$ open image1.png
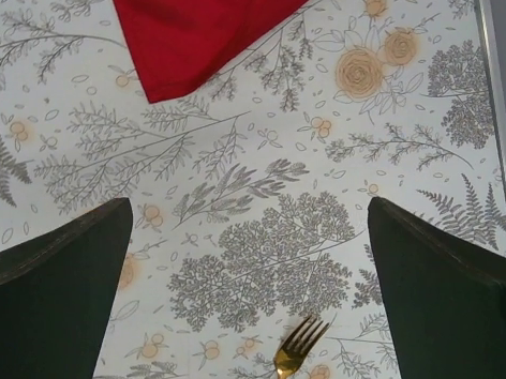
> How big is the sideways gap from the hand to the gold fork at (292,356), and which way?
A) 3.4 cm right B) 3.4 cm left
A) 3.4 cm right
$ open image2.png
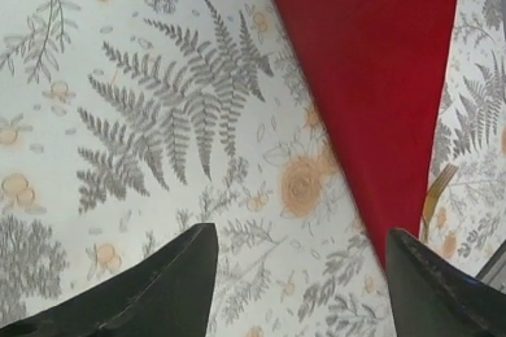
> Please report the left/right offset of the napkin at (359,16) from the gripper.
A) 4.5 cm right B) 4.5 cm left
A) 4.5 cm right
